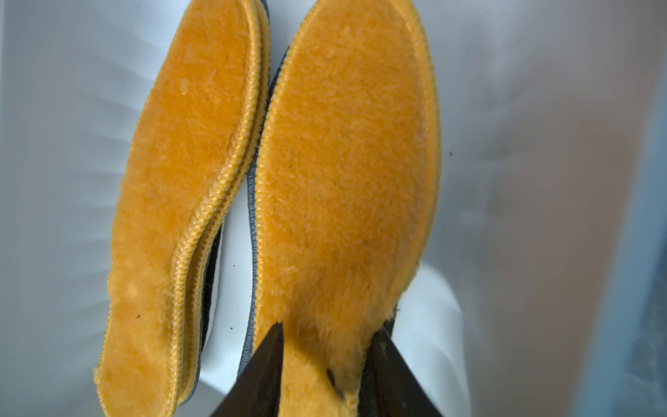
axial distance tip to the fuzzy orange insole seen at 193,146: 0.05m
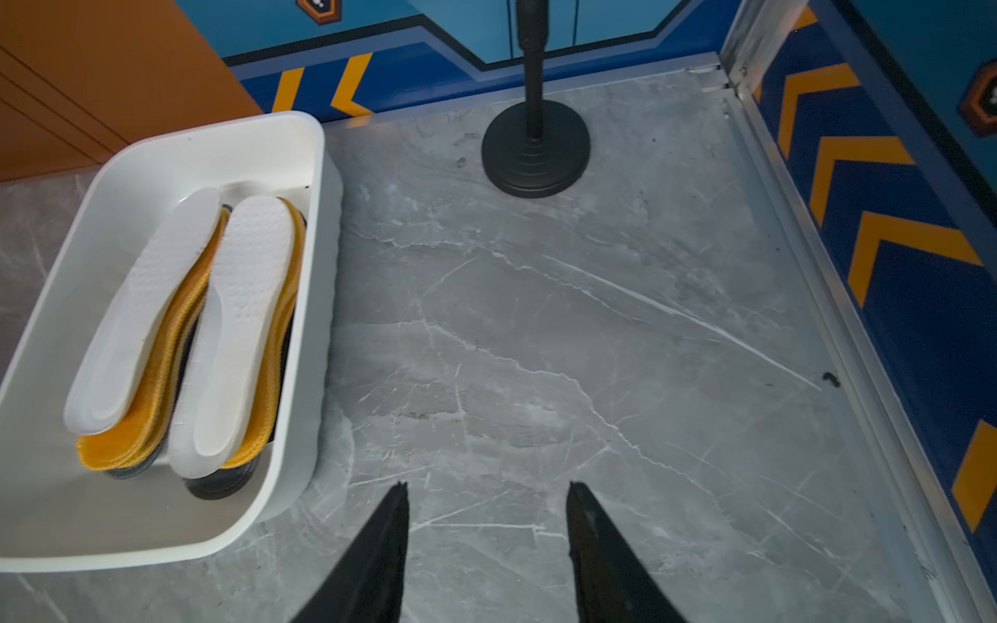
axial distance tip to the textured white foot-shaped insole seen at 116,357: 0.18m
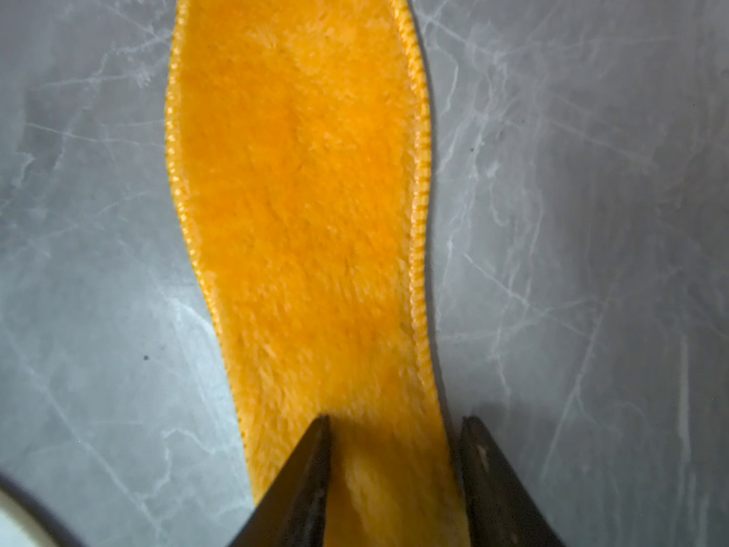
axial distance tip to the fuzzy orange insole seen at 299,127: 0.05m
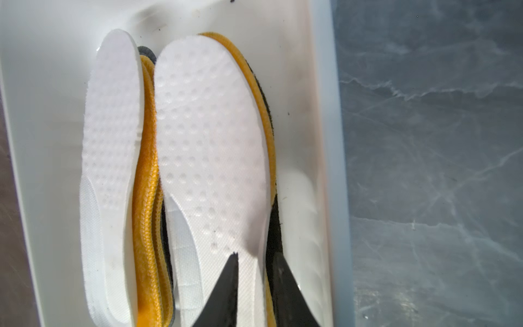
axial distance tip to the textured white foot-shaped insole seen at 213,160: 0.04m
